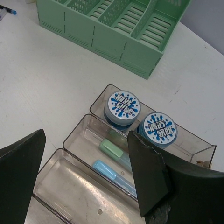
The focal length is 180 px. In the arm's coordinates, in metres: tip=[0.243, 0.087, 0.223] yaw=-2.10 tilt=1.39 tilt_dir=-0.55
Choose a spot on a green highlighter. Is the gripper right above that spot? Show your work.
Green highlighter: pixel (111, 150)
Spot straight below the gripper: (73, 178)
Error right in the picture: about 0.066 m
Error up in the picture: about 0.050 m
Picture right, in the arm's axes = (cos(yaw), sin(yaw)) = (cos(-2.10), sin(-2.10)) = (-0.505, -0.863)
Picture up, in the arm's axes = (-sin(yaw), cos(yaw)) = (0.863, -0.505)
Move = error right * picture right + error up * picture up = 0.066 * (-0.505, -0.863) + 0.050 * (0.863, -0.505) = (0.010, -0.082) m
Target = tip + move = (0.243, 0.087) + (0.010, -0.082) = (0.253, 0.005) m
Distance to move = sqrt(0.010^2 + (-0.082)^2) = 0.083 m
Lined up (within 0.02 m)? 0.083 >= 0.02, so no
